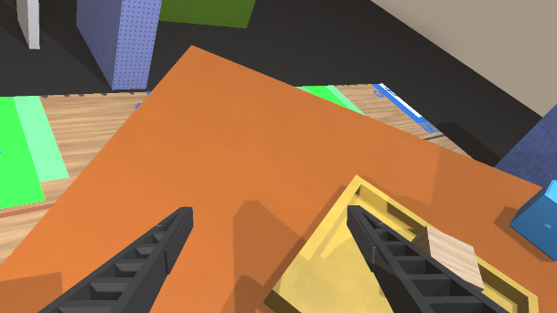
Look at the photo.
If I want the fingers aimed exactly at the surface at (241,122), how do I shift them without going forward, in metres? Positive means left and down.
(+0.022, -0.025)
How far is the cube at (556,220) from the fingertips, broken down into sideways, up-down and forward-back, in metres? Use signs: + is left and down and forward.
(-0.217, +0.048, +0.113)
Give the depth of the tray at (360,294) relative to the camera. Give it in metres.
0.196
How far is the surface at (241,122) from where the picture was taken, in metres?
0.281
The tray at (360,294), relative to the gripper: left side or right side?
right
how far till the fingertips are even with the surface at (99,203)
Give it in metres.
0.024
